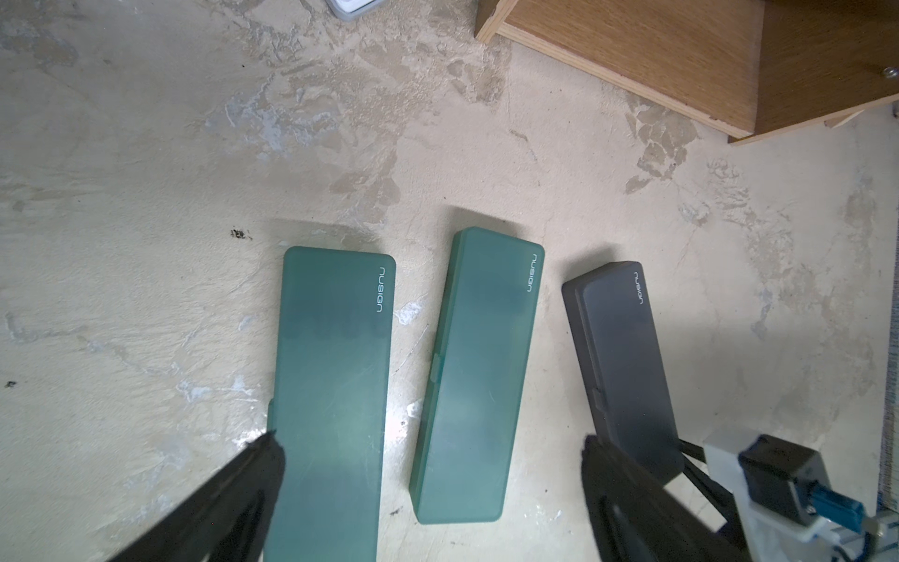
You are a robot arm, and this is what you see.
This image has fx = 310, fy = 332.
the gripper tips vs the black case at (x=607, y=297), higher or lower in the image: lower
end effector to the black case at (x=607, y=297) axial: 16.0 centimetres
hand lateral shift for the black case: right 14.1 centimetres
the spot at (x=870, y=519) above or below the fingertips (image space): below
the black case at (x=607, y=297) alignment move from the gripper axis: right 14.1 centimetres, down 4.5 centimetres
